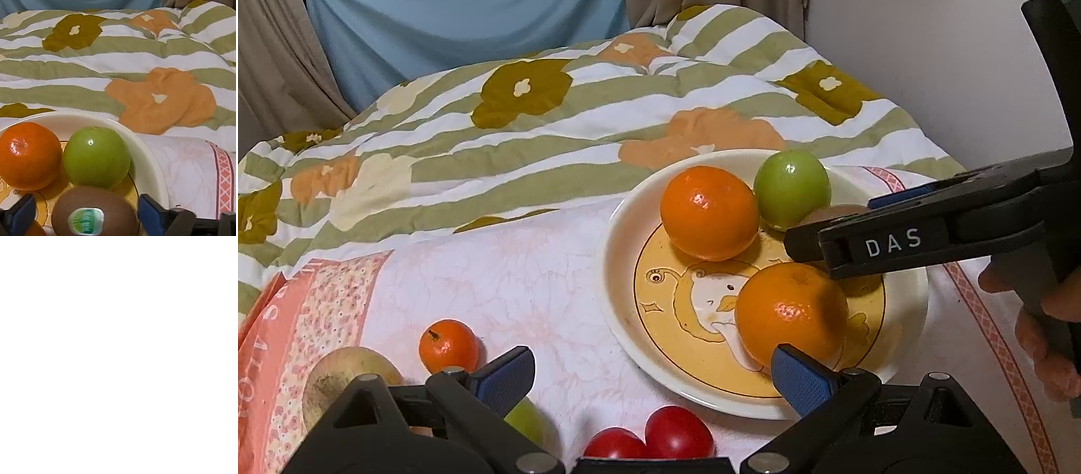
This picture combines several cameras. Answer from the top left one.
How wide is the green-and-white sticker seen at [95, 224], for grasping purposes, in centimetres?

2.0 centimetres

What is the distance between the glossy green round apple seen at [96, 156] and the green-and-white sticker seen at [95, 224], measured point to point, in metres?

0.060 metres

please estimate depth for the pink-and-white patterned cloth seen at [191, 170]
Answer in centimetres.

20.3 centimetres

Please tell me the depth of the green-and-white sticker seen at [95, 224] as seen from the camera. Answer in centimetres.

12.7 centimetres

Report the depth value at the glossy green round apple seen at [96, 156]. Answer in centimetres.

17.5 centimetres

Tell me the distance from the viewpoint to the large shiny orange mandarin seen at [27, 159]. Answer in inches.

7.4 inches

